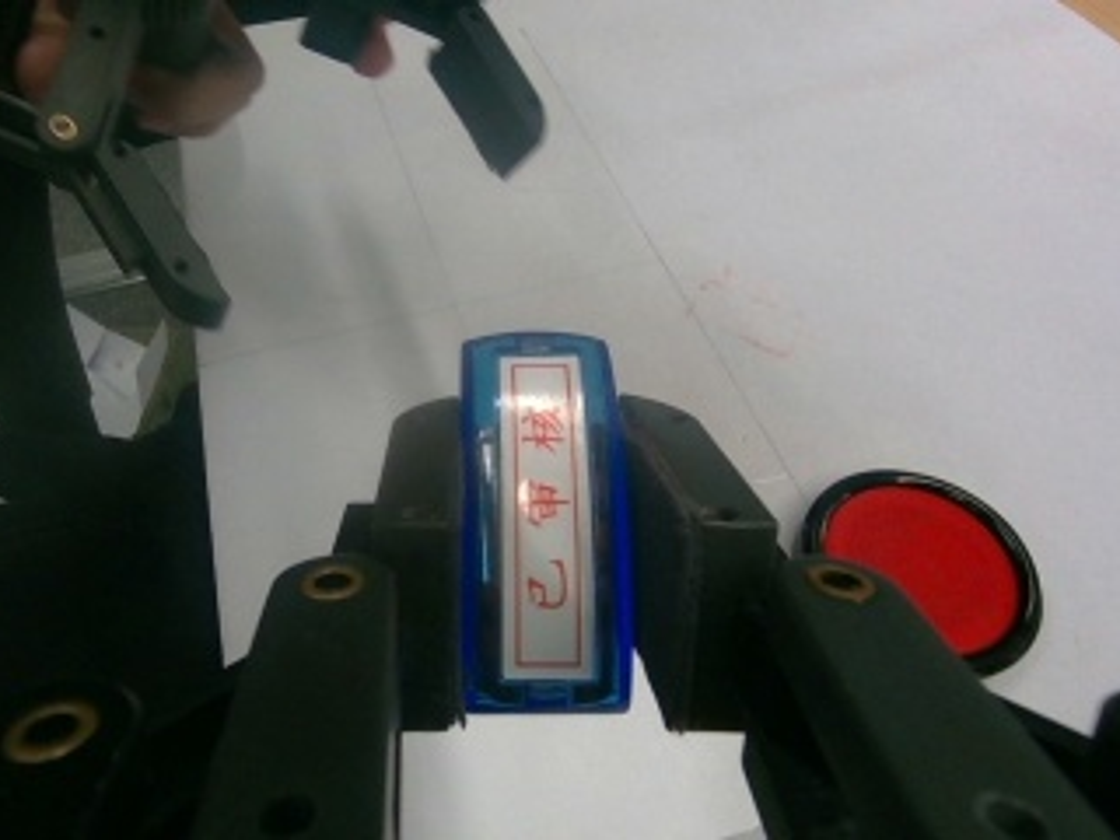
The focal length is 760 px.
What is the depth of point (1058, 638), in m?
0.228
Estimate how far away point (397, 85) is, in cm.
40.8
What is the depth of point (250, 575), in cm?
25.2
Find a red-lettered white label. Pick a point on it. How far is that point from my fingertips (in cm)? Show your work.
Where the fingertips would meet: at (530, 477), depth ≈ 11.2 cm
Red-lettered white label: at (544, 460), depth ≈ 9.4 cm
Forward = object depth - fingertip depth = 9.4 - 11.2 = -1.8 cm
Right of the fingertips ≈ 0.0 cm
Down from the fingertips ≈ -0.3 cm
Distance = √(forward² + right² + down²) = √((-1.8)² + 0.0² + (-0.3)²) = 1.8 cm
